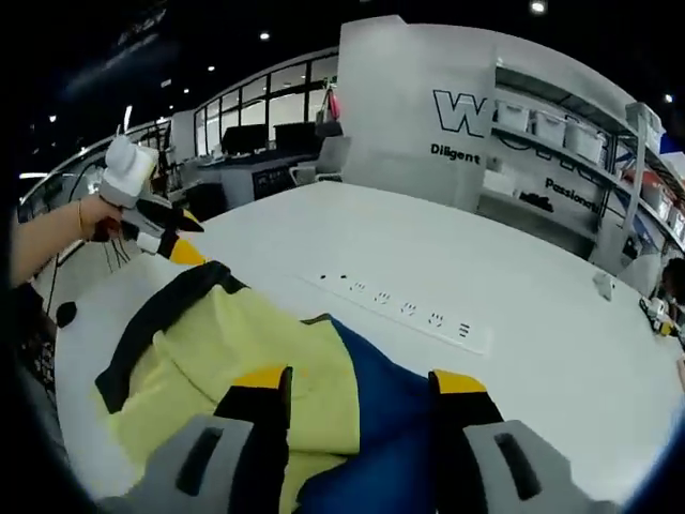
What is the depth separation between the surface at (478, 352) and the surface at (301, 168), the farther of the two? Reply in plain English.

Along the viewing axis, the surface at (301, 168) lies beyond the surface at (478, 352) by 182.9 centimeters.

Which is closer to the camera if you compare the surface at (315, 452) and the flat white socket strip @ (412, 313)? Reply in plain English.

Comparing how far the surface at (315, 452) and the flat white socket strip @ (412, 313) are from the camera, the nearer is the surface at (315, 452).

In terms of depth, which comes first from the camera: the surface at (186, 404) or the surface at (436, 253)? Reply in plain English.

The surface at (186, 404) and the surface at (436, 253) differ in depth, and the closer of them is the surface at (186, 404).

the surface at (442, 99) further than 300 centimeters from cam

No.

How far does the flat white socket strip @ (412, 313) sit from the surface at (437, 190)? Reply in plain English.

The 3D distance between the surface at (437, 190) and the flat white socket strip @ (412, 313) comes to 75.7 centimeters.

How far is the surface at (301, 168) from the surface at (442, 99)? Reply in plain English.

As the crow flies, the surface at (301, 168) to the surface at (442, 99) is 166.5 centimeters.

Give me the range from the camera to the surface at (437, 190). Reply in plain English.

Looking through the camera, the surface at (437, 190) is about 88.7 centimeters away.

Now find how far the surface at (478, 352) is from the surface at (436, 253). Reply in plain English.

In the real scene, the surface at (436, 253) and the surface at (478, 352) are separated by 25.3 centimeters, point to point.

